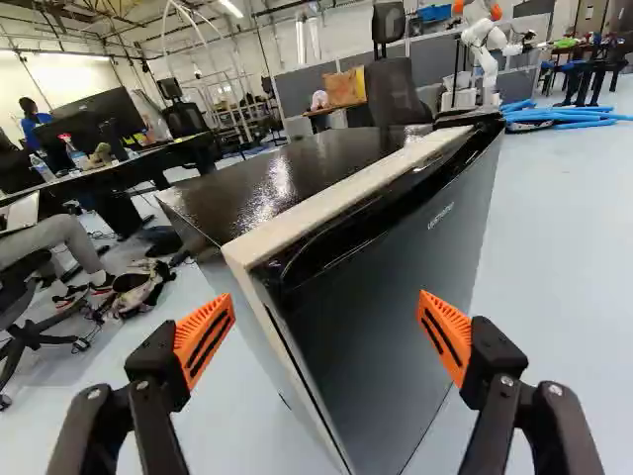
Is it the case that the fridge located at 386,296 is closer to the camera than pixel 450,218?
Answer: yes
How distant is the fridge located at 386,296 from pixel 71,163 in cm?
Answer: 234.4 cm
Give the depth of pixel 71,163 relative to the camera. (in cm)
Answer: 158.2 cm
